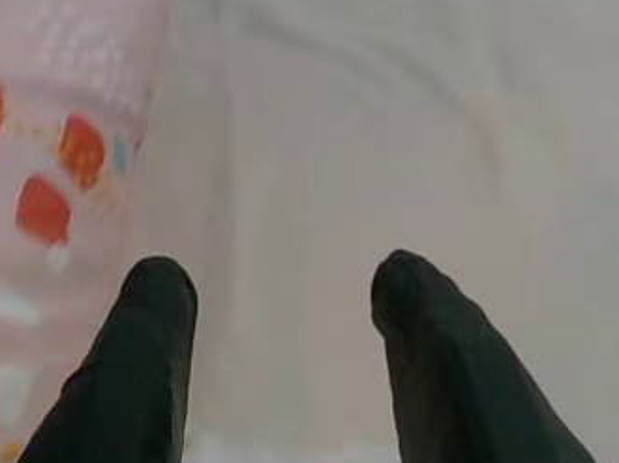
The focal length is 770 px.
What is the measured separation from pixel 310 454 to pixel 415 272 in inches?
8.96

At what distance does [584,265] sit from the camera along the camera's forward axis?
1.293 ft

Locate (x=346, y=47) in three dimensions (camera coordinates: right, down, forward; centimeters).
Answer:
(2.5, -13.0, 53.9)

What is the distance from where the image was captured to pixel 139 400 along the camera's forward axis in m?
0.073

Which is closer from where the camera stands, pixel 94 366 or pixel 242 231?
pixel 94 366

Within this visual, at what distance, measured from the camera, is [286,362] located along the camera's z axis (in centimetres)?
34.5

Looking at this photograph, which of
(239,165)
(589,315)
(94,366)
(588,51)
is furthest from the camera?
(588,51)

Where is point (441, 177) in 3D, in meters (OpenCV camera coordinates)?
(0.074, -0.031, 0.441)

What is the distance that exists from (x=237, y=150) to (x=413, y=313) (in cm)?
37.0

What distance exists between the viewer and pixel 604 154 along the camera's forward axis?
45.7 cm

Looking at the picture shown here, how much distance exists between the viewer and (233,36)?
55.4cm

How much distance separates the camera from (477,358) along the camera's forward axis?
0.081 m

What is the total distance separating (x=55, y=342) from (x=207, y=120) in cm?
25.7

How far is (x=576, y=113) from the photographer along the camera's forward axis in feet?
1.593

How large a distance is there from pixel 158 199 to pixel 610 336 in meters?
0.236

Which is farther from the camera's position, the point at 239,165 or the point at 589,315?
the point at 239,165

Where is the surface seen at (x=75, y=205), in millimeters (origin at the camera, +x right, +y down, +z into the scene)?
(-89, -10, 286)

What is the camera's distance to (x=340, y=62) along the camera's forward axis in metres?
0.528

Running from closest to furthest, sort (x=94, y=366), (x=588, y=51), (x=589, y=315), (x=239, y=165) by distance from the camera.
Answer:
(x=94, y=366) < (x=589, y=315) < (x=239, y=165) < (x=588, y=51)

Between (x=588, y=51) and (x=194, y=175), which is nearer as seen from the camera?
(x=194, y=175)

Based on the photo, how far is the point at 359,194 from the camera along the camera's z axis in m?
0.429

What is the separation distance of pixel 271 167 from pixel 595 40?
264 mm

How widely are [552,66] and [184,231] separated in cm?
28.1
